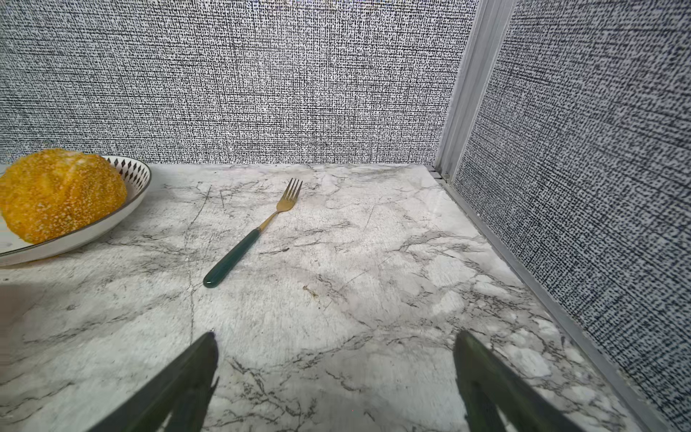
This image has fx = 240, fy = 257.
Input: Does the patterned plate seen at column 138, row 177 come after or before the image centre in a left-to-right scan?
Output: before
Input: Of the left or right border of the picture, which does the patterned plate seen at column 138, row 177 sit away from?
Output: right
